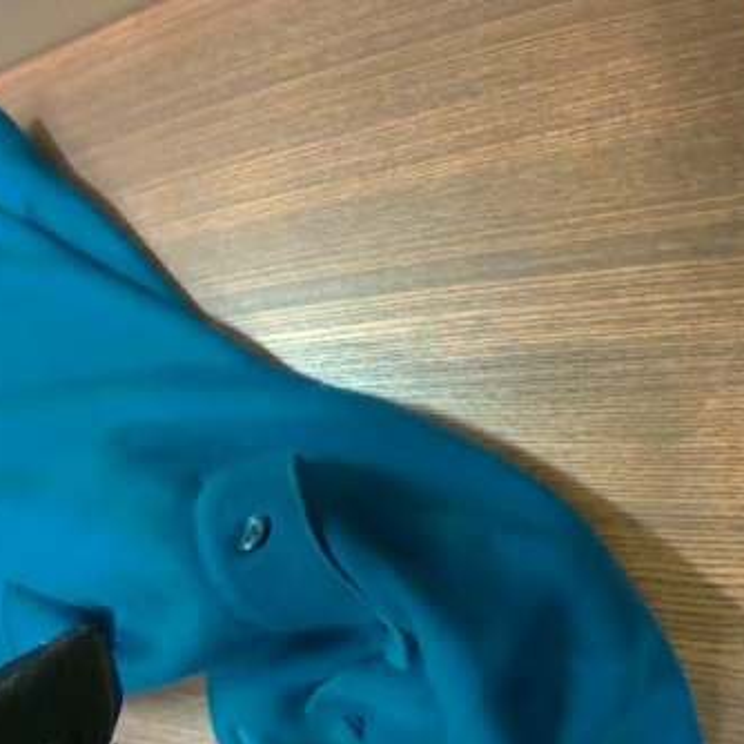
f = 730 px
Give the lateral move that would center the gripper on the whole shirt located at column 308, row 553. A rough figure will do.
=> left by 5cm
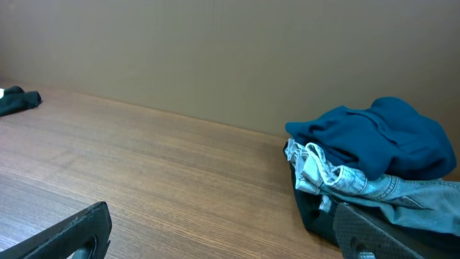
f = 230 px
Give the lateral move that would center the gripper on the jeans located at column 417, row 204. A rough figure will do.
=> right by 27cm
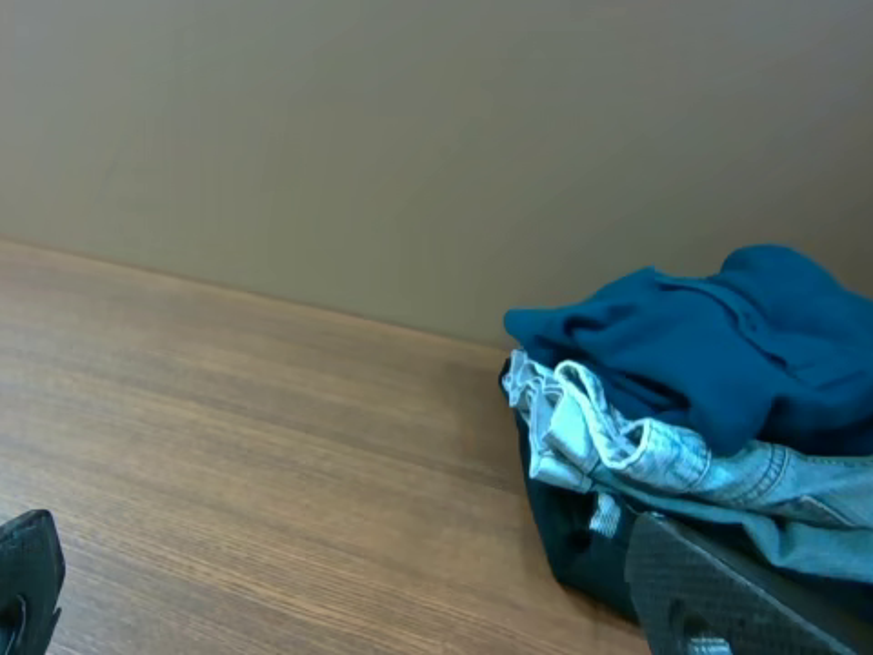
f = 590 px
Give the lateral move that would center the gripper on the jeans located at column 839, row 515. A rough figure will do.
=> right by 27cm
